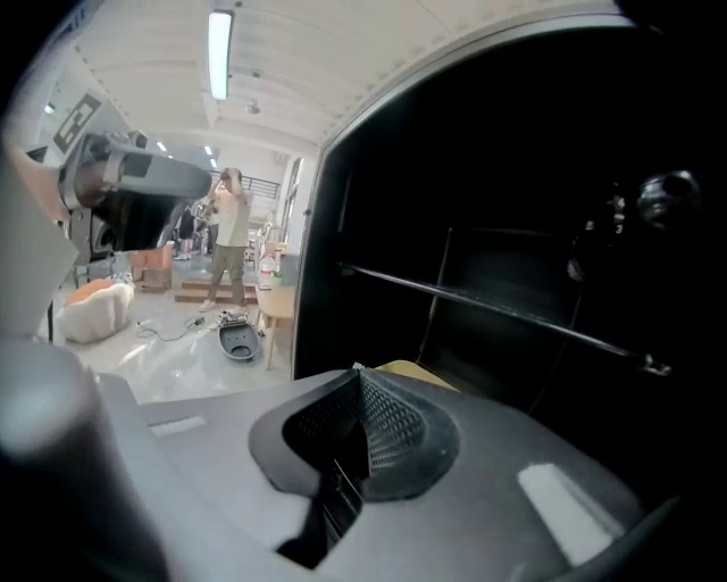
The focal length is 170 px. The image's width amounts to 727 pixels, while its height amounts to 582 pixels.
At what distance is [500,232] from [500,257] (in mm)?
49

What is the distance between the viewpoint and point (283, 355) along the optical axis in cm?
124.4

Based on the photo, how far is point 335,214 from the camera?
0.224m

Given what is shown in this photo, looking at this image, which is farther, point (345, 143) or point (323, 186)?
point (323, 186)

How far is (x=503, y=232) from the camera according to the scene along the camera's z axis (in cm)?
26.4

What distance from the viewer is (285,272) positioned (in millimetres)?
1873

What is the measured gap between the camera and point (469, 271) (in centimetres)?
32.4

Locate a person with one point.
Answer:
(231, 233)

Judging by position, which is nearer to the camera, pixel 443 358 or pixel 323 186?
pixel 323 186

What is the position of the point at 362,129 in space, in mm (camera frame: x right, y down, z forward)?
(2, -167, 145)

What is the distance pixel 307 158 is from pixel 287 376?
11.010ft

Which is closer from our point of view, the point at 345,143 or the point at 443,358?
the point at 345,143

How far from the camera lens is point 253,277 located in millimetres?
2765

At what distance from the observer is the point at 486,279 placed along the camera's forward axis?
0.958ft

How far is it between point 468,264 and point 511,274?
0.092 meters

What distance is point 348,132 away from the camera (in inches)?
6.01

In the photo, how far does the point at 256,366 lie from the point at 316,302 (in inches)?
47.42

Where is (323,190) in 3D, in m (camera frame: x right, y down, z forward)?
(-0.050, -0.126, 0.206)
